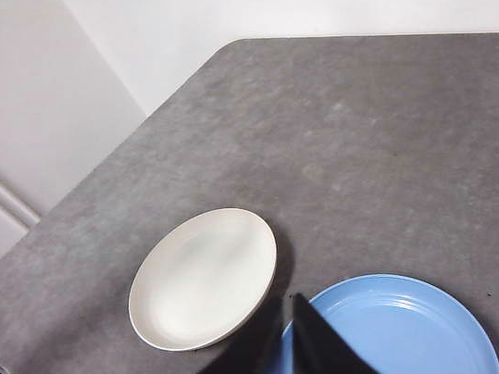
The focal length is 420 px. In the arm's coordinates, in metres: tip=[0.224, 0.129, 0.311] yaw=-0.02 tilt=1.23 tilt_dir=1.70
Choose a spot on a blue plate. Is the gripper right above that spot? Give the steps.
Blue plate: at (408, 349)
Where the gripper would land: below the picture
Gap right in the picture ≈ 0.009 m
Gap up in the picture ≈ 0.126 m
Picture right, in the arm's axes = (cos(yaw), sin(yaw)) = (cos(-0.02), sin(-0.02)) = (1.000, -0.020)
Picture up, in the arm's axes = (-sin(yaw), cos(yaw)) = (0.020, 1.000)
Move = gap right × picture right + gap up × picture up = 0.009 × (1.000, -0.020) + 0.126 × (0.020, 1.000) = (0.012, 0.126) m
New position = tip + move = (0.224, 0.129) + (0.012, 0.126) = (0.236, 0.255) m
Distance to move = √(0.012² + 0.126²) = 0.127 m
Lined up (within 0.02 m)? 0.127 ≥ 0.02, so no
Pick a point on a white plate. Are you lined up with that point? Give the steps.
White plate: at (205, 277)
Where the gripper would land: below the picture
Gap right in the picture ≈ -0.218 m
Gap up in the picture ≈ 0.263 m
Picture right, in the arm's axes = (cos(yaw), sin(yaw)) = (cos(-0.02), sin(-0.02)) = (1.000, -0.020)
Picture up, in the arm's axes = (-sin(yaw), cos(yaw)) = (0.020, 1.000)
Move = gap right × picture right + gap up × picture up = -0.218 × (1.000, -0.020) + 0.263 × (0.020, 1.000) = (-0.213, 0.267) m
New position = tip + move = (0.224, 0.129) + (-0.213, 0.267) = (0.011, 0.396) m
Distance to move = √((-0.213)² + 0.267²) = 0.342 m
Lined up (within 0.02 m)? 0.342 ≥ 0.02, so no
